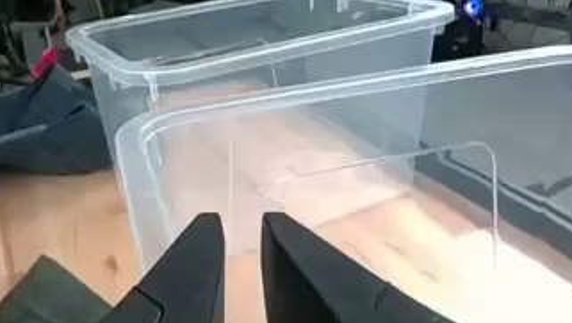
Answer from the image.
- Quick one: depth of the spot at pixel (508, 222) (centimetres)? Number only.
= 45.0
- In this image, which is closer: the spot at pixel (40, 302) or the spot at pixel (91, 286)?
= spot at pixel (40, 302)
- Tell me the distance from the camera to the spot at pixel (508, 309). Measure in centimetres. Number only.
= 36.4
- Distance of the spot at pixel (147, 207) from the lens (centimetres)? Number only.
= 18.2
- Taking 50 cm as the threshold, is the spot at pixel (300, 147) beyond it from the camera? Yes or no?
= no
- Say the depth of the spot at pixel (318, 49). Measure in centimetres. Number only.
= 35.6
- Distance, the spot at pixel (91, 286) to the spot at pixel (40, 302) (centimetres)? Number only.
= 12.7
